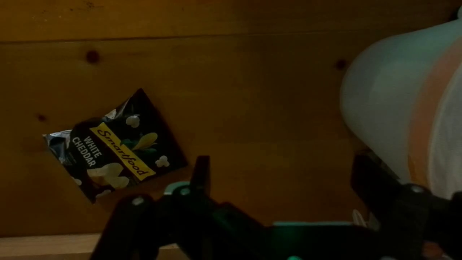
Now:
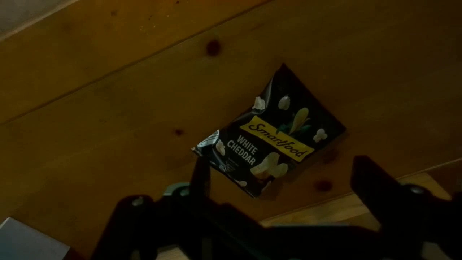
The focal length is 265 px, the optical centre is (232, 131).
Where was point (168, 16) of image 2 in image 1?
[60, 17]
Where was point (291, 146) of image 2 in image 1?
[133, 162]
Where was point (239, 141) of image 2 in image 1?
[85, 140]
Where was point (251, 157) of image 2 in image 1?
[92, 159]
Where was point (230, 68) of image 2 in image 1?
[103, 78]
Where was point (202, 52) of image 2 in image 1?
[82, 56]
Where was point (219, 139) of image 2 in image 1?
[69, 134]
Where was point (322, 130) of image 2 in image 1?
[165, 157]
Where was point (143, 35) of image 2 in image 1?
[33, 23]
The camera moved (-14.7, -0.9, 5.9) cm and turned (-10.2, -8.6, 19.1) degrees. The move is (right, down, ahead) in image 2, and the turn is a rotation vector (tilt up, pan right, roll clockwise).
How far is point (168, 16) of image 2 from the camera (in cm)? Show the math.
Same point in image 1: (60, 17)
Lens distortion: small
Without the rotation = (60, 17) rotated by (10.2, 8.6, -19.1) degrees = (68, 28)
Disparity in x = 68 - 168 = -100 px
Pixels from centre = 68 - 232 = -164 px
Depth = (focal length * move right - pixels from centre * move ahead) / disparity = (265 * (-14.7) - (-164) * 5.9) / (-100) = (-3895.5 - (-967.6)) / (-100) = -2927.9 / (-100) = 29.3 cm
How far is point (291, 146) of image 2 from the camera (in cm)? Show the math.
Same point in image 1: (133, 162)
Lens distortion: small
Without the rotation = (133, 162) rotated by (10.2, 8.6, -19.1) degrees = (184, 138)
Disparity in x = 184 - 291 = -107 px
Pixels from centre = 184 - 232 = -48 px
Depth = (focal length * move right - pixels from centre * move ahead) / disparity = (265 * (-14.7) - (-48) * 5.9) / (-107) = (-3895.5 - (-283.2)) / (-107) = -3612.3 / (-107) = 33.8 cm
